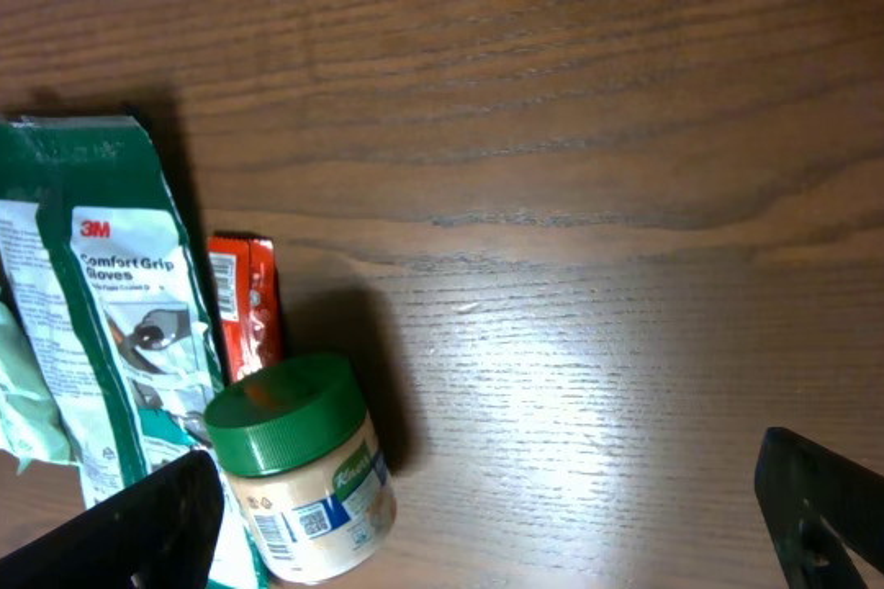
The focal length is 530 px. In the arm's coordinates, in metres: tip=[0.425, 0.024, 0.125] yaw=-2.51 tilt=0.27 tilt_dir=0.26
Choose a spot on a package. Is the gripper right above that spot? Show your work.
Package: at (84, 223)
Where the gripper would land: (558, 274)
Offset right in the picture ~ -0.231 m
Offset up in the picture ~ 0.010 m
Picture right, in the arm's axes = (cos(yaw), sin(yaw)) = (cos(-2.51), sin(-2.51)) = (-0.807, -0.590)
Picture up, in the arm's axes = (-sin(yaw), cos(yaw)) = (0.590, -0.807)
Move = offset right * picture right + offset up * picture up = -0.231 * (-0.807, -0.590) + 0.010 * (0.590, -0.807) = (0.192, 0.128) m
New position = tip + move = (0.425, 0.024) + (0.192, 0.128) = (0.617, 0.152) m
Distance to move = sqrt(0.192**2 + 0.128**2) = 0.231 m
Lined up (within 0.02 m)? 0.231 >= 0.02, so no
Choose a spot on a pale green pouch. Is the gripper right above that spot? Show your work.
Pale green pouch: at (5, 401)
Where the gripper would land: (558, 274)
Offset right in the picture ~ -0.313 m
Offset up in the picture ~ -0.099 m
Picture right, in the arm's axes = (cos(yaw), sin(yaw)) = (cos(-2.51), sin(-2.51)) = (-0.807, -0.590)
Picture up, in the arm's axes = (-sin(yaw), cos(yaw)) = (0.590, -0.807)
Move = offset right * picture right + offset up * picture up = -0.313 * (-0.807, -0.590) + (-0.099) * (0.590, -0.807) = (0.194, 0.265) m
New position = tip + move = (0.425, 0.024) + (0.194, 0.265) = (0.619, 0.289) m
Distance to move = sqrt(0.194**2 + 0.265**2) = 0.328 m
Lined up (within 0.02 m)? 0.328 >= 0.02, so no
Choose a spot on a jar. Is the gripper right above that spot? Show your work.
Jar: at (288, 419)
Where the gripper would land: (558, 274)
Offset right in the picture ~ -0.098 m
Offset up in the picture ~ -0.053 m
Picture right, in the arm's axes = (cos(yaw), sin(yaw)) = (cos(-2.51), sin(-2.51)) = (-0.807, -0.590)
Picture up, in the arm's axes = (-sin(yaw), cos(yaw)) = (0.590, -0.807)
Move = offset right * picture right + offset up * picture up = -0.098 * (-0.807, -0.590) + (-0.053) * (0.590, -0.807) = (0.048, 0.101) m
New position = tip + move = (0.425, 0.024) + (0.048, 0.101) = (0.473, 0.125) m
Distance to move = sqrt(0.048**2 + 0.101**2) = 0.112 m
Lined up (within 0.02 m)? 0.112 >= 0.02, so no
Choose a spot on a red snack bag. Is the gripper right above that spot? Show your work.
Red snack bag: at (241, 254)
Where the gripper would land: (558, 274)
Offset right in the picture ~ -0.150 m
Offset up in the picture ~ -0.002 m
Picture right, in the arm's axes = (cos(yaw), sin(yaw)) = (cos(-2.51), sin(-2.51)) = (-0.807, -0.590)
Picture up, in the arm's axes = (-sin(yaw), cos(yaw)) = (0.590, -0.807)
Move = offset right * picture right + offset up * picture up = -0.150 * (-0.807, -0.590) + (-0.002) * (0.590, -0.807) = (0.120, 0.090) m
New position = tip + move = (0.425, 0.024) + (0.120, 0.090) = (0.545, 0.114) m
Distance to move = sqrt(0.120**2 + 0.090**2) = 0.150 m
Lined up (within 0.02 m)? 0.150 >= 0.02, so no
